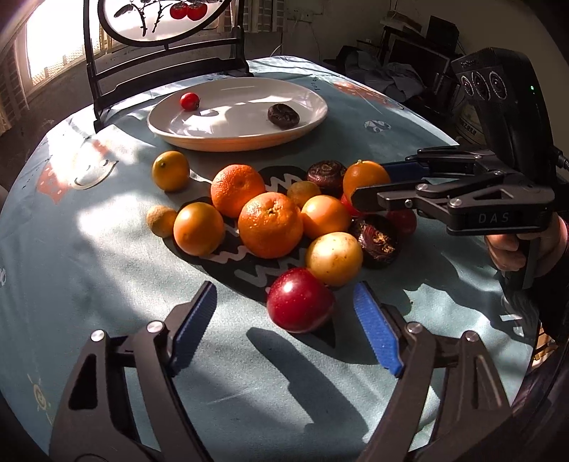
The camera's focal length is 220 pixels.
<question>In this wrist-camera shot, is the dark wrinkled fruit at (x=326, y=173) to the right or the left of the cherry tomato at (x=190, y=100)?</question>
<answer>right</answer>
<question>Quick one: in the image, is the dark wrinkled fruit at (x=326, y=173) right of the white oval ceramic plate at (x=230, y=121) or left of it?</question>
<answer>right</answer>
<question>Direction in the image for moving the orange at (x=269, y=223) to the cherry tomato at (x=190, y=100)? Answer up or down.</question>
<answer>up</answer>
<question>If the gripper picked up the orange at (x=269, y=223), would it bring it closer to the camera or farther from the camera to place it at the white oval ceramic plate at (x=230, y=121)?</question>
<answer>farther</answer>
